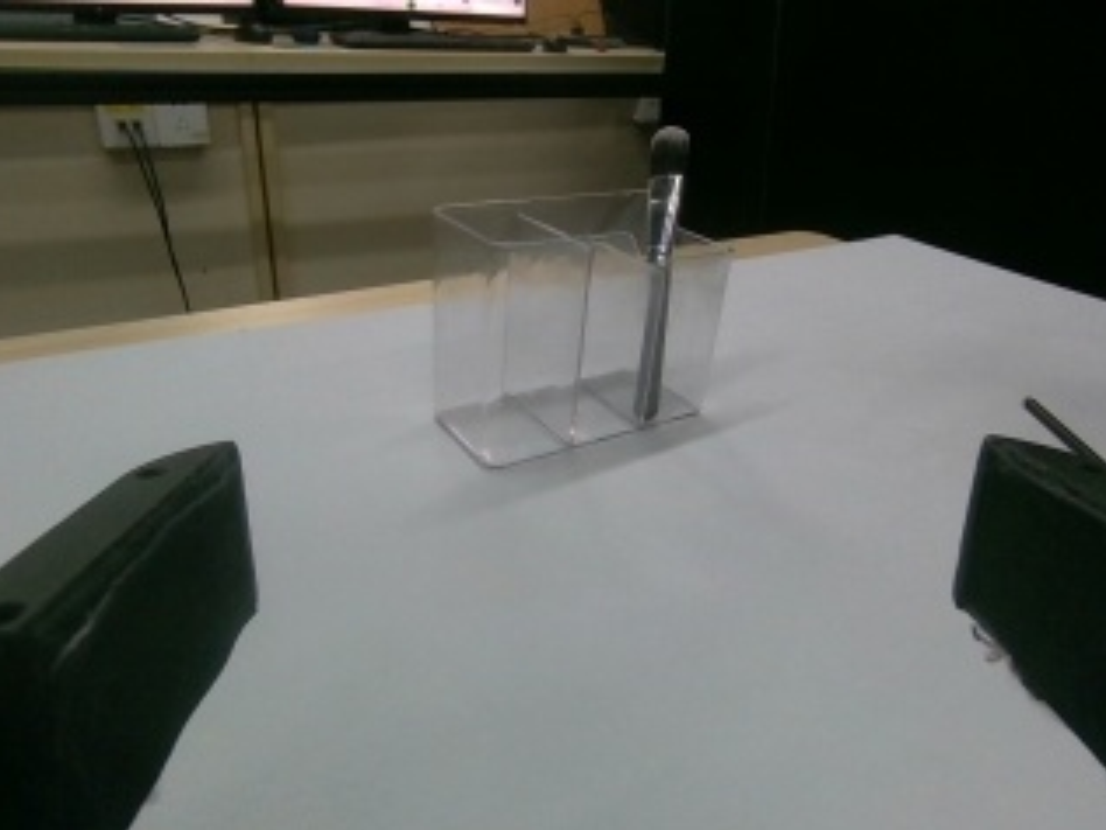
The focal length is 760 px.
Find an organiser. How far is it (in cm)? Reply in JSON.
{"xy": [540, 257], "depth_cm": 29.1}
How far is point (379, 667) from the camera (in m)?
0.233
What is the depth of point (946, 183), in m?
1.181
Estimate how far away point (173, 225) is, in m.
1.377
